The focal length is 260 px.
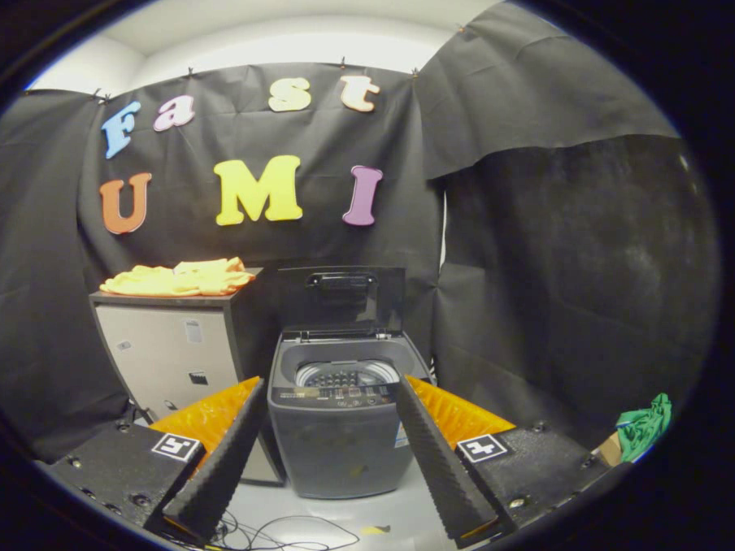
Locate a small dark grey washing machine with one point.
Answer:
[338, 427]

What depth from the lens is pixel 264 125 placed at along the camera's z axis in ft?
2.995

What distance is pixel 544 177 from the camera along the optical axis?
0.524 metres

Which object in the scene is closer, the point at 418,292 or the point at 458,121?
the point at 458,121

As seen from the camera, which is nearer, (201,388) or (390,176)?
(201,388)

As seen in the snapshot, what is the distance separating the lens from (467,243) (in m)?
0.971

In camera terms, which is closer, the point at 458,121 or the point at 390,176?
the point at 458,121

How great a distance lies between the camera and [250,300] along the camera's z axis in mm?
546

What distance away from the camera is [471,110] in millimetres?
635

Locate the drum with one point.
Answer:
(345,376)

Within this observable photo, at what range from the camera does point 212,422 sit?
77mm

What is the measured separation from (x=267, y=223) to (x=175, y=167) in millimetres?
565

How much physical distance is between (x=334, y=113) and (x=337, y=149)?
0.754 ft

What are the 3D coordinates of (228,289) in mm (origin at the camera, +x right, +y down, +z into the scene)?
(-265, 31, 453)

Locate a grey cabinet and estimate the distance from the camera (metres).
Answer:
(176,353), 0.399 metres

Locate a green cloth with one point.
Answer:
(642,427)

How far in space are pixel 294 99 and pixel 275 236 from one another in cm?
77.5

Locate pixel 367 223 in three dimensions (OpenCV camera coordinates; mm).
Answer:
(1, -256, 1115)

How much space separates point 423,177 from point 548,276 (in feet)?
2.475

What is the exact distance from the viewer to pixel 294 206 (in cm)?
103.3

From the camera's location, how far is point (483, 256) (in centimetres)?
87.8
